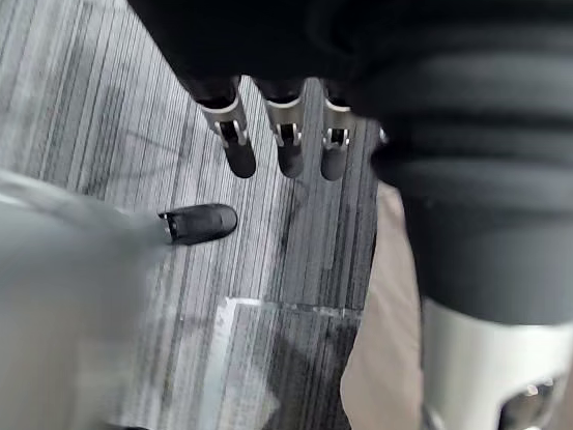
Is the point at (114,202) farther from the camera than the point at (212,19)? (yes/no)

Yes

Is the striped floor seen at (87,97) in excess of 15 inches from the lens? (yes/no)

Yes

How far from the camera would you say the point at (294,370) is? Answer in inches. Tell me briefly.

Close to 23.8 inches.

Which is nearer to the camera, would you say: the point at (523,403) or the point at (155,131)? Answer in a sentence.

The point at (523,403) is closest.

Work out how far the point at (124,130) is from the camera's viewpoint. Answer in inches. Tell me briefly.

Roughly 22.8 inches from the viewpoint.

Report the depth value at the point at (161,313). Answer in inches. Tell me briefly.

Approximately 22.5 inches.

